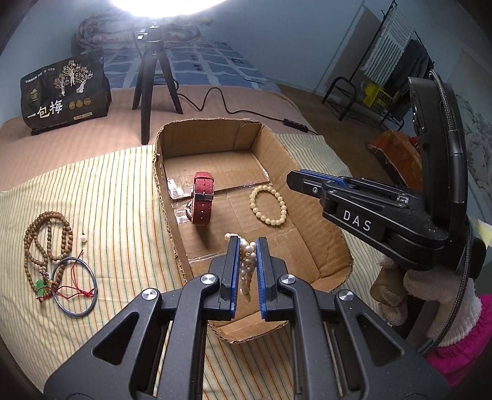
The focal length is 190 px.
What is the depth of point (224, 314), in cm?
6.3
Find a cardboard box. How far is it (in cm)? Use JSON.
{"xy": [241, 153], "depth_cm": 31.9}
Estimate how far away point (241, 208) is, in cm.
25.5
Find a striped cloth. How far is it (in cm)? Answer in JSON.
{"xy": [108, 199], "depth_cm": 20.4}
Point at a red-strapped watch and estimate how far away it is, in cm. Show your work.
Location: (199, 207)
Edges: (192, 197), (212, 199)
Size in the image = sqrt((212 - 192)^2 + (199 - 197)^2) = 20 px
Actual size: about 2.1 cm
Distance from the camera = focal length * actual size / size in the image = 190 * 2.1 / 20 = 19.9 cm
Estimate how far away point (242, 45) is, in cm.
122.1
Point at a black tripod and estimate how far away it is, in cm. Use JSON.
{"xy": [154, 46], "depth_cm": 20.4}
